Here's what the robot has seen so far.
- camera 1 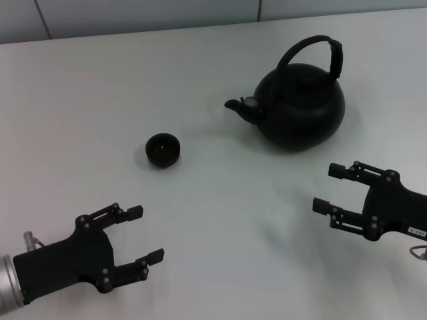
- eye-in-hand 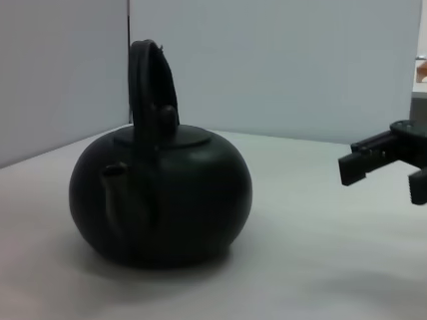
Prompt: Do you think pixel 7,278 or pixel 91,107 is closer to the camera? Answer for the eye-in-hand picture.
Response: Pixel 7,278 is closest.

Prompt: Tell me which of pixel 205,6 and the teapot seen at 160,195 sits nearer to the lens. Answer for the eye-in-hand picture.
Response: The teapot seen at 160,195 is closer.

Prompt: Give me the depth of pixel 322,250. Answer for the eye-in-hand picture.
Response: It's about 0.462 metres away.

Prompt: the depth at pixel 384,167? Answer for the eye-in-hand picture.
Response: It's 0.685 metres away.

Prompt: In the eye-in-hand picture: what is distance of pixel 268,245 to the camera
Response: About 0.470 metres from the camera.

